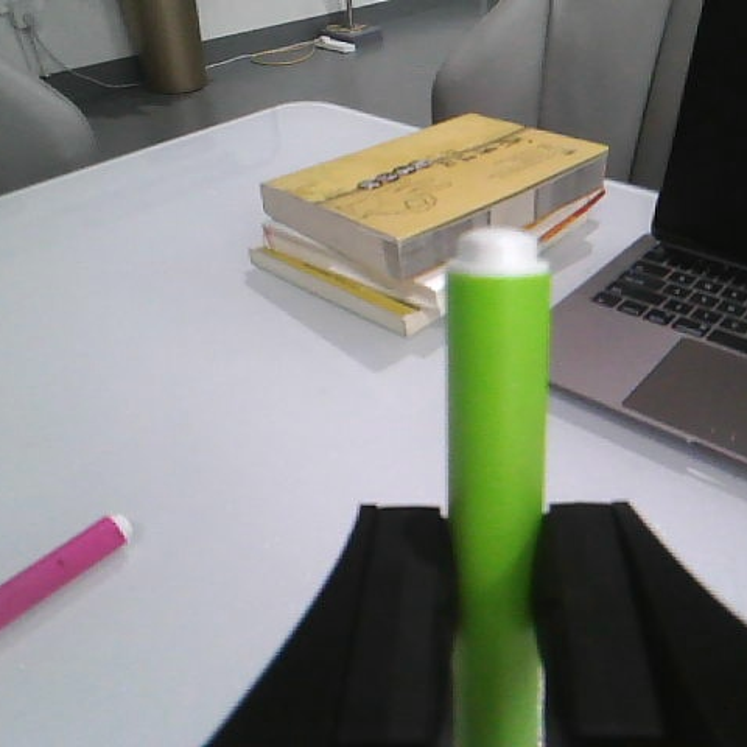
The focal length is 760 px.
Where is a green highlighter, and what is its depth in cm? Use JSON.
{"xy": [498, 276], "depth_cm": 9.4}
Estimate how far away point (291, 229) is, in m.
0.52
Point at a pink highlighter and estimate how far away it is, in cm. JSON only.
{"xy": [98, 540], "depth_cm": 33.0}
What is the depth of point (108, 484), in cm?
37.7
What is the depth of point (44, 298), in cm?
51.8
